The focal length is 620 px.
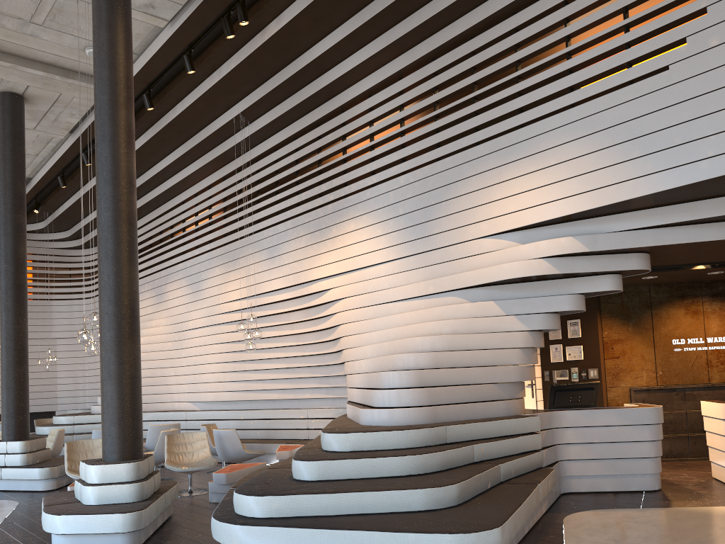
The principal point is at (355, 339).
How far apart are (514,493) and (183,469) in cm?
439

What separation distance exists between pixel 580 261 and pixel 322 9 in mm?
4251

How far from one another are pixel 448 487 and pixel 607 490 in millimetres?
3022

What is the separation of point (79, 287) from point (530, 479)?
14960 millimetres

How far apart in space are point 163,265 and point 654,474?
10.4 metres

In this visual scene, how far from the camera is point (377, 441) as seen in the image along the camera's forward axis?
17.9 ft

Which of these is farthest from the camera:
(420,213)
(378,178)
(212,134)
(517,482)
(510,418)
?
(212,134)

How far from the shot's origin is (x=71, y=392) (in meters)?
17.1

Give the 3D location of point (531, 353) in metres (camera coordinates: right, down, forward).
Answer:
(1.91, 0.15, 6.76)

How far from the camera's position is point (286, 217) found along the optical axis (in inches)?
390

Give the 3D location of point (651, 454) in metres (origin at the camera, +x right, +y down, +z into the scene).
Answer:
(3.21, 1.24, 6.76)

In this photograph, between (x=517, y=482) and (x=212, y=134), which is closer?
(x=517, y=482)

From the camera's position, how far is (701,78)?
521 centimetres

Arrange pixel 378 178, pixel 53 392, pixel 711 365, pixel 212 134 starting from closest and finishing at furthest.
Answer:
1. pixel 378 178
2. pixel 711 365
3. pixel 212 134
4. pixel 53 392

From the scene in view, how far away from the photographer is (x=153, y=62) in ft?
28.8

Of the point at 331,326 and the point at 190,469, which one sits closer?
the point at 190,469

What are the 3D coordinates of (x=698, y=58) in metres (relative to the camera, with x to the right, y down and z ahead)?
(2.88, -2.36, 5.24)

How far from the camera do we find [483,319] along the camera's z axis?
22.3 feet

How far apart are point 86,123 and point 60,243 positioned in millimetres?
7446

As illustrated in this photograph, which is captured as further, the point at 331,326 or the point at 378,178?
the point at 331,326

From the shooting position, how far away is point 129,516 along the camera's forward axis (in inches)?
207

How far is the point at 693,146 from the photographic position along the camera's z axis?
17.3ft

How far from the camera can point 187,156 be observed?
11432 mm
